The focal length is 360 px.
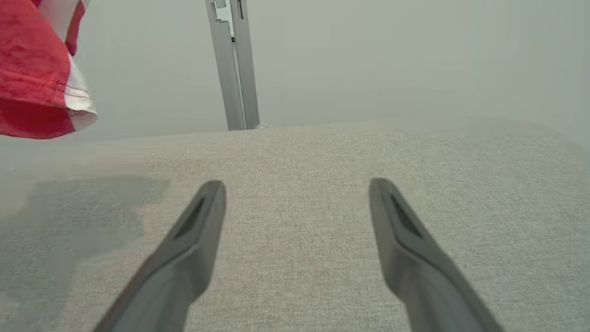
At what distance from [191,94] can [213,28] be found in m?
0.134

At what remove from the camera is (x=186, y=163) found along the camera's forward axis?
15.17 inches

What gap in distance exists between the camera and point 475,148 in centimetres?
40.1

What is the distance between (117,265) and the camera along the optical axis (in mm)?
259

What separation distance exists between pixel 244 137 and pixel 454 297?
385mm

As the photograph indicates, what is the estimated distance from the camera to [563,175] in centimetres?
35.2

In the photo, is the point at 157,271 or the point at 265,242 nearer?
the point at 157,271

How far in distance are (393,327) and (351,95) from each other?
55.8 centimetres

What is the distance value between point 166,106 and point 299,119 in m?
0.267

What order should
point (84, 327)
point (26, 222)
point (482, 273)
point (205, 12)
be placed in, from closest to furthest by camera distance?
1. point (84, 327)
2. point (482, 273)
3. point (26, 222)
4. point (205, 12)

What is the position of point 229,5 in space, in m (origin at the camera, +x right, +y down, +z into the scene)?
(-0.117, -0.286, 0.636)

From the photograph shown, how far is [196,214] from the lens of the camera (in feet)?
0.318

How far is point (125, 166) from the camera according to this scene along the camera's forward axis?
38.2 cm

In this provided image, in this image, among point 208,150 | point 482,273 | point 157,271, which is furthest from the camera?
point 208,150

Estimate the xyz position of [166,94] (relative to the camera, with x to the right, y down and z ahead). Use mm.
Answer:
(-251, -141, 701)

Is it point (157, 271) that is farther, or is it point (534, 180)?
point (534, 180)

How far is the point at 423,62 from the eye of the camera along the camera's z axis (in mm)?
696

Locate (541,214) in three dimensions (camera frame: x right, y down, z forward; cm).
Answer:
(20.5, 4.0, 30.4)

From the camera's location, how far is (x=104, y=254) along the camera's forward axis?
0.886 ft

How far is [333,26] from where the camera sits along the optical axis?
2.165ft

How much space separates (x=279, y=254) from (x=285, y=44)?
500mm

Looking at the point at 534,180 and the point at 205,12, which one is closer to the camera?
the point at 534,180

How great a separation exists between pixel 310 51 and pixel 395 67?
0.552 feet
